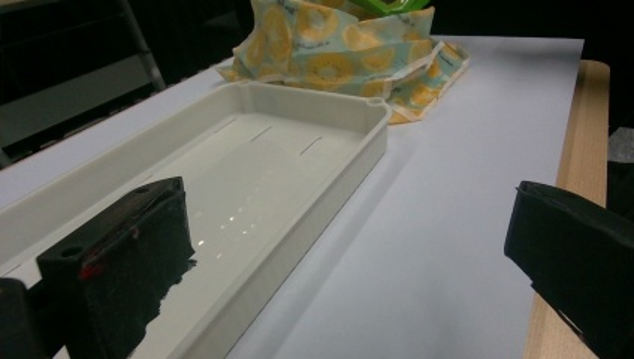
Operator: Along the viewing direction, how far away is the tray at column 352, row 159?
A. 4.3 inches
B. 9.2 inches
Robot: B.
Operator: Along the viewing direction, how far away is the cloth bag at column 337, row 51?
A. 7.8 inches
B. 30.0 inches
C. 12.2 inches
D. 19.1 inches
Robot: C.
Operator: Along the viewing direction, how far away is the spot at column 461, row 50?
A. 16.2 inches
B. 33.6 inches
Robot: A.
Operator: Along the viewing direction, how far away is the spot at column 311, row 86?
A. 6.9 inches
B. 48.2 inches
C. 13.2 inches
D. 25.2 inches
Robot: C.
Operator: Along the viewing direction, how far away is the spot at column 552, row 148?
A. 5.1 inches
B. 10.6 inches
Robot: B.
Operator: Along the viewing direction, how far away is the spot at column 548, row 258?
A. 1.7 inches
B. 3.0 inches
C. 9.6 inches
D. 5.4 inches
Robot: B.
Operator: What depth does the camera see the spot at column 180, row 142 at?
A. 13.2 inches
B. 3.1 inches
C. 27.3 inches
D. 6.4 inches
Robot: A.
